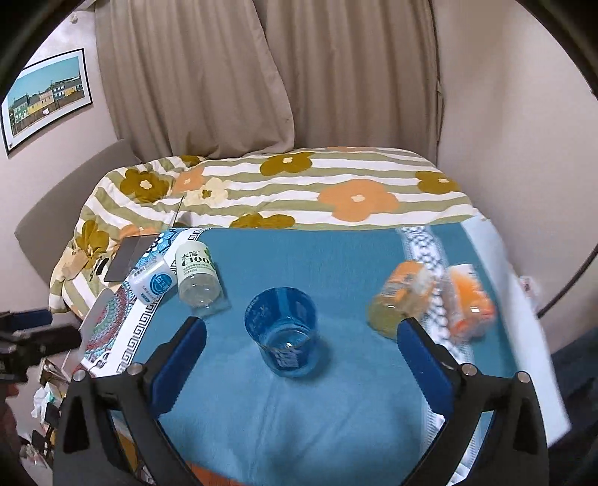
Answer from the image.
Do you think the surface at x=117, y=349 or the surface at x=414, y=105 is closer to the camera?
Between the surface at x=414, y=105 and the surface at x=117, y=349, the nearer to the camera turns out to be the surface at x=117, y=349.
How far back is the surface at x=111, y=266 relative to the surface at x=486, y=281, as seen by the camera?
Relative to the surface at x=486, y=281, the surface at x=111, y=266 is further back by 0.378 m.
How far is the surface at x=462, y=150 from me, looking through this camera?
The distance between the lens and the surface at x=462, y=150 is 0.878 m.
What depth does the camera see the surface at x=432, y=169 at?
The camera sees the surface at x=432, y=169 at a depth of 0.940 m.
